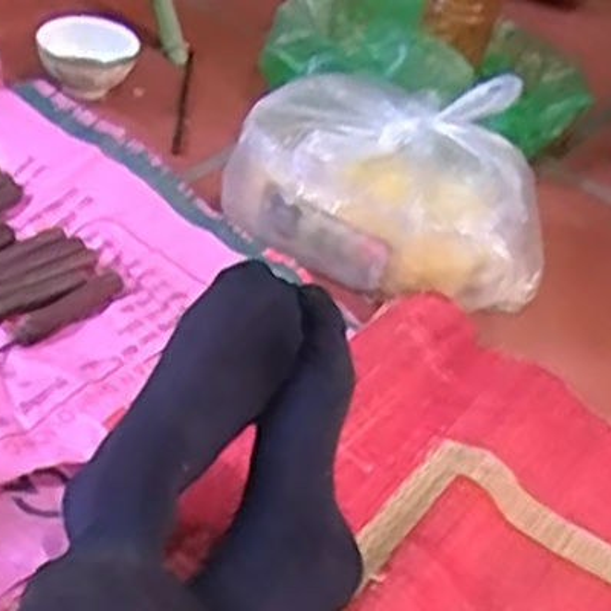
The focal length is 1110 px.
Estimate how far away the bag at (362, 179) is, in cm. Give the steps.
Edge pixels: (220, 193), (535, 193)
Actual size ≈ 28.7 cm
Size in pixels = 535 - 220 = 315 px
Distance from the camera = focal length · actual size / size in pixels = 1110 · 28.7 / 315 = 101.1 cm
